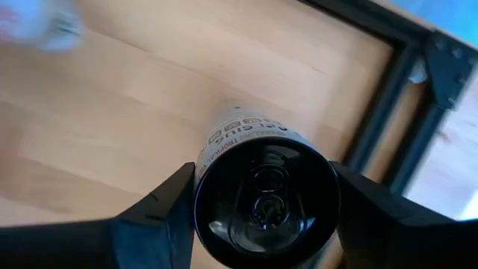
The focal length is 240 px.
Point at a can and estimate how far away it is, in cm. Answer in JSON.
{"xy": [267, 194], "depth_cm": 8.9}
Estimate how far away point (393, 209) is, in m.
0.066
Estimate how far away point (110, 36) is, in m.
0.226
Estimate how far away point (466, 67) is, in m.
0.239
